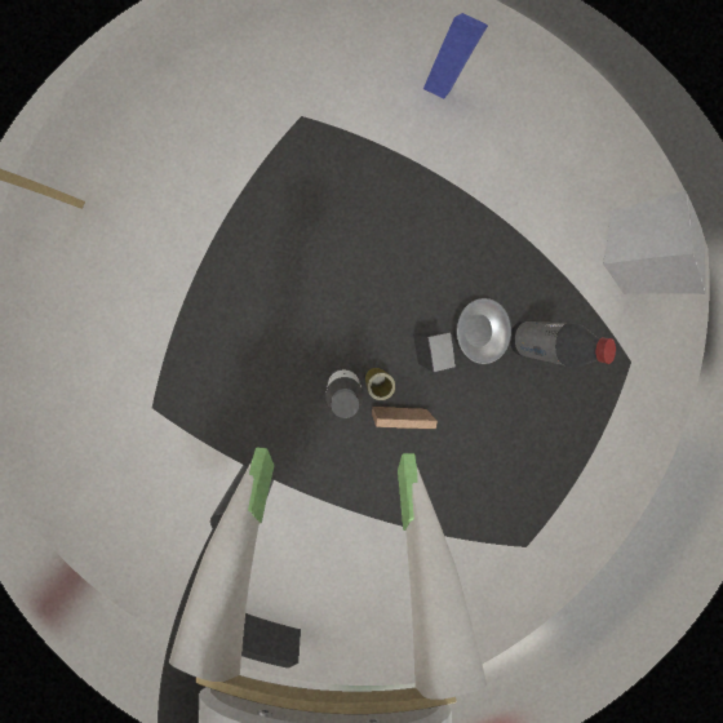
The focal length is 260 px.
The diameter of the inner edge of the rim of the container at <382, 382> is 1.1 inches.
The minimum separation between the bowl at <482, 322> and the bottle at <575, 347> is 0.7 inches.
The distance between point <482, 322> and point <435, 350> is 5.0 inches.
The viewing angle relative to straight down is 10 degrees.
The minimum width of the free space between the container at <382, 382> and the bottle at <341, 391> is 0.3 inches.
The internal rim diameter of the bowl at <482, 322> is 3.7 inches.
